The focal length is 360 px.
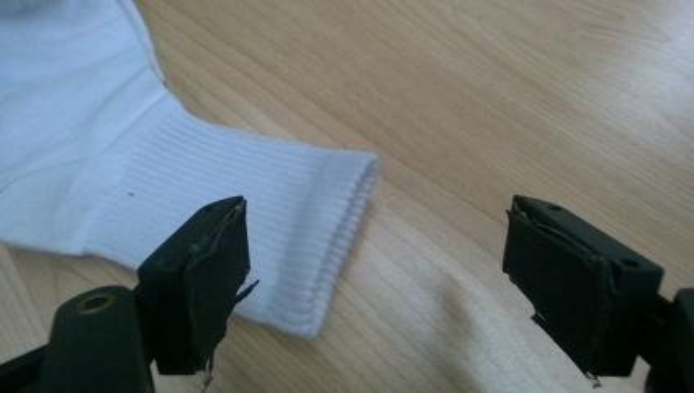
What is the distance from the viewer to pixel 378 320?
0.132 metres

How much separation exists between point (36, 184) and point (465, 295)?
17.9 centimetres

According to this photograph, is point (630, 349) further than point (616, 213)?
No

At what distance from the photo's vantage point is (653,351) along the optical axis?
64 mm

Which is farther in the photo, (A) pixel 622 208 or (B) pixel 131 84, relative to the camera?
(B) pixel 131 84

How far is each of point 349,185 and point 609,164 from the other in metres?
0.119

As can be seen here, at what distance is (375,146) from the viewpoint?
0.166 metres

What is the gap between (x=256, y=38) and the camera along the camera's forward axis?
0.203 meters

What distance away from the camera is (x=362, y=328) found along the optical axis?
0.431 feet

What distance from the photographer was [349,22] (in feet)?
0.672

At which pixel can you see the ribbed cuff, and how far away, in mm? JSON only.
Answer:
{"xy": [270, 221], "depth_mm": 143}

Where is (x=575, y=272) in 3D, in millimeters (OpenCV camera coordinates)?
(46, 15, 71)

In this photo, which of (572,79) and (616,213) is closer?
(616,213)

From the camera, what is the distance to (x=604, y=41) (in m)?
0.188

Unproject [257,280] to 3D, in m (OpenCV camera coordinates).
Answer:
(-0.033, 0.032, 0.132)

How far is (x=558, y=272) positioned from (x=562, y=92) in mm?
134

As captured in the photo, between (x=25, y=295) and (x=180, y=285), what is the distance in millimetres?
130

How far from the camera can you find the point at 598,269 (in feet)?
0.217
